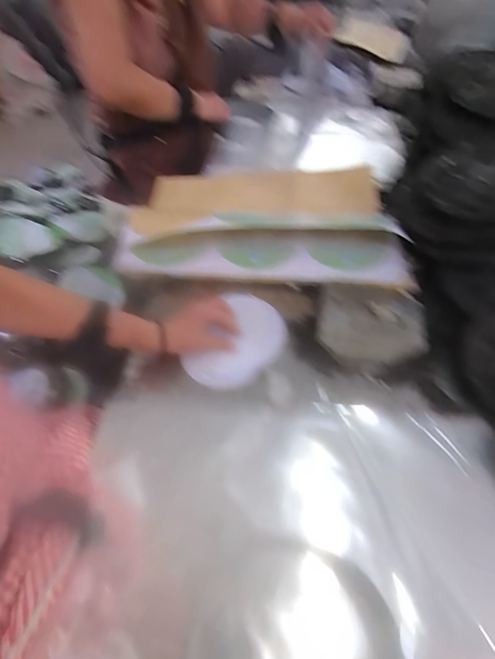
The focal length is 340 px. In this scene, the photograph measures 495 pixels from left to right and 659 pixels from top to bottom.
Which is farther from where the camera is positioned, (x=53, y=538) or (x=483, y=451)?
(x=483, y=451)

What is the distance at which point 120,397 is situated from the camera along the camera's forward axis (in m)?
0.459

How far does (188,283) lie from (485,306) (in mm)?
494

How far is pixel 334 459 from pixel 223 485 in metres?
0.137

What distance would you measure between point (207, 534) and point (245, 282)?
1.250ft

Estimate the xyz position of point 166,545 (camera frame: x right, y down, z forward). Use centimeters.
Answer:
(-9.0, 24.0, 38.1)

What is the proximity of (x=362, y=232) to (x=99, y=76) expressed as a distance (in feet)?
2.090

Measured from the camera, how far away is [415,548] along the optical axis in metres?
0.362

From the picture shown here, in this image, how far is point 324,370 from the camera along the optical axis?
49.6cm

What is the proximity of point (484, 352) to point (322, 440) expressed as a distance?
273mm

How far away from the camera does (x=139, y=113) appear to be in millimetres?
774

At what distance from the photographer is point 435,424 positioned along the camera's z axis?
0.448 m

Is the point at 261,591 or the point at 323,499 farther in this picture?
the point at 323,499

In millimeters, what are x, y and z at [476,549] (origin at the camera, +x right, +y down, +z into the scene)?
(242, 232, 364)

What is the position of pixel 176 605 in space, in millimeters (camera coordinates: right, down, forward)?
(-72, 282, 351)

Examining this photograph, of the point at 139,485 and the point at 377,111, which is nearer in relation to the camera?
the point at 139,485

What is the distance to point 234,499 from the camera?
1.319 ft

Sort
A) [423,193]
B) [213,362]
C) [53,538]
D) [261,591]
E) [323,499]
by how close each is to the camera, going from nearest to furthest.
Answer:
[53,538], [261,591], [323,499], [213,362], [423,193]

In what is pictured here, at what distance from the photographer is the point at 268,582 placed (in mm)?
357

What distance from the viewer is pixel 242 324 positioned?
1.761 feet

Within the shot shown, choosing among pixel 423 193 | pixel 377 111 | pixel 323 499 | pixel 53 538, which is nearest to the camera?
pixel 53 538

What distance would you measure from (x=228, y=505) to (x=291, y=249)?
403mm

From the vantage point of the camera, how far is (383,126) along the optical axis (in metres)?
1.025
